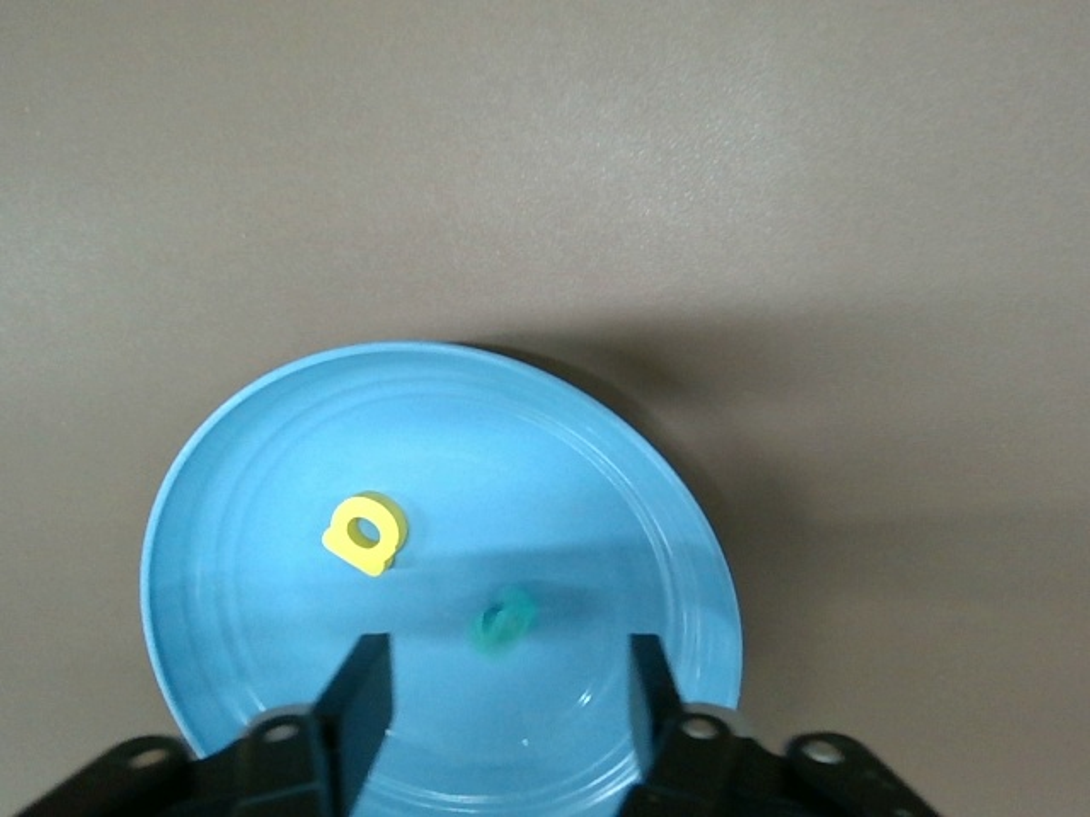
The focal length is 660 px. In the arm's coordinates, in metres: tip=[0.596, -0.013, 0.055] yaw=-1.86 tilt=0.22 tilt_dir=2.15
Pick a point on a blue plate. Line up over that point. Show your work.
Blue plate: pixel (256, 477)
Where the gripper would land: (542, 564)
Offset right in the picture ~ -0.096 m
Offset up in the picture ~ 0.028 m
Picture right, in the arm's axes = (cos(yaw), sin(yaw)) = (cos(-1.86), sin(-1.86)) = (-0.285, -0.958)
Picture up, in the arm's axes = (-sin(yaw), cos(yaw)) = (0.958, -0.285)
Move = offset right * picture right + offset up * picture up = -0.096 * (-0.285, -0.958) + 0.028 * (0.958, -0.285) = (0.054, 0.084) m
Goal = tip + move = (0.596, -0.013) + (0.054, 0.084) = (0.650, 0.071) m
Distance to move = sqrt(0.054**2 + 0.084**2) = 0.100 m
Lined up before moving (within 0.02 m)? 0.100 >= 0.02, so no
